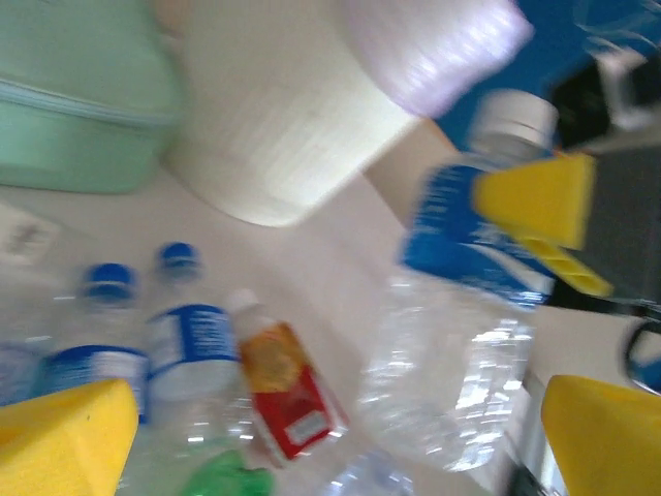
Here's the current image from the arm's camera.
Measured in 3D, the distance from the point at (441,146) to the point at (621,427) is 25.5 inches.
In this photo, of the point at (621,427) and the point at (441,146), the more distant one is the point at (441,146).
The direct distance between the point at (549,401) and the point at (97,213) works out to 13.5 inches.
